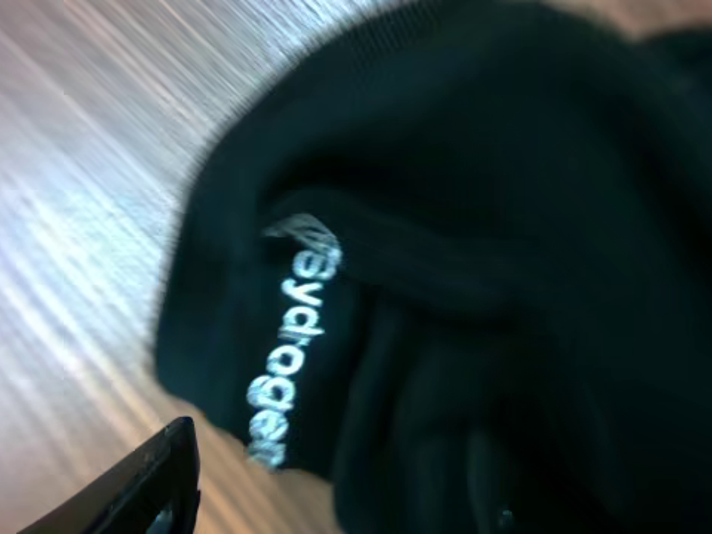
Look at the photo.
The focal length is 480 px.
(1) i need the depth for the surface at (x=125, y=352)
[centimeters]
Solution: 12.9 cm.
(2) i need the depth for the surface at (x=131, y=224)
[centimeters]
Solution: 12.4 cm.
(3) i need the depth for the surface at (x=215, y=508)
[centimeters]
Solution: 12.9 cm.
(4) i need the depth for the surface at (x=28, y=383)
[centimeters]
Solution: 13.6 cm.
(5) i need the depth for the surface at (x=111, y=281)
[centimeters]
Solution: 12.7 cm.
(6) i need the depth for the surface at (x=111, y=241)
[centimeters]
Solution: 12.5 cm.
